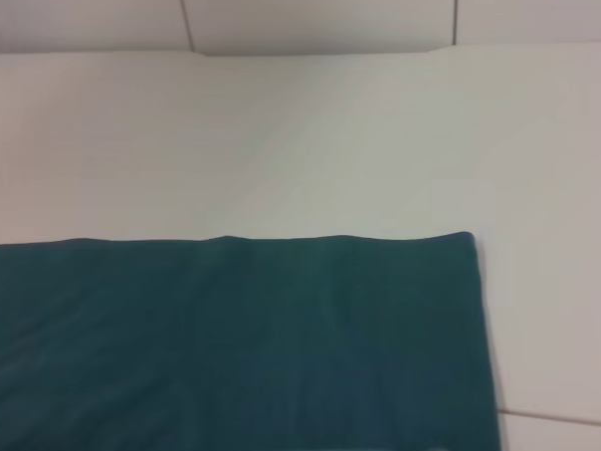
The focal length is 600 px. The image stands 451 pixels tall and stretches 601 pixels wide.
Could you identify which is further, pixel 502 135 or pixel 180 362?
pixel 502 135

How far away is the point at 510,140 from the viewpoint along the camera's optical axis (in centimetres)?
59.8

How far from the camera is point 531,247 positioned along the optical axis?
1.545 feet

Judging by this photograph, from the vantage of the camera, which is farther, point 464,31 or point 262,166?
point 464,31

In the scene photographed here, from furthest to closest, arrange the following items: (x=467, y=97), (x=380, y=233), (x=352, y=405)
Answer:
(x=467, y=97) → (x=380, y=233) → (x=352, y=405)

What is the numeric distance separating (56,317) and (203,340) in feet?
0.427

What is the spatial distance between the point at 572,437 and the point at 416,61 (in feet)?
1.781

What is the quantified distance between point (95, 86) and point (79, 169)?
220 millimetres

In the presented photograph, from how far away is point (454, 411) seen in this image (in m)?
0.359

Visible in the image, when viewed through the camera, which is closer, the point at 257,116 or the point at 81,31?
the point at 257,116

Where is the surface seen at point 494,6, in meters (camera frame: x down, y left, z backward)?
(-0.266, -0.235, -0.736)

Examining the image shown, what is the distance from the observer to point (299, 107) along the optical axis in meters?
0.713

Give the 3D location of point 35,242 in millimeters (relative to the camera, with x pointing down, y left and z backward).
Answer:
(16, 244, -565)

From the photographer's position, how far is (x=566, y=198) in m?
0.515

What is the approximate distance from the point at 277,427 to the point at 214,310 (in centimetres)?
11.9

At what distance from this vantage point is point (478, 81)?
70.8 cm

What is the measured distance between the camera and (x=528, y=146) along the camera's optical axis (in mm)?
586

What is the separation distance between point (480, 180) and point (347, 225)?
0.133m

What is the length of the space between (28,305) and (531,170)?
1.478 ft

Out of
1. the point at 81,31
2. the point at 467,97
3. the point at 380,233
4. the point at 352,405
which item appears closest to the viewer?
the point at 352,405

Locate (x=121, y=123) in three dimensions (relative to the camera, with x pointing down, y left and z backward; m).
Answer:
(-0.123, 0.216, -0.738)

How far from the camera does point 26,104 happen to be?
2.677ft

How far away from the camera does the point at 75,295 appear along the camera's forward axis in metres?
0.495
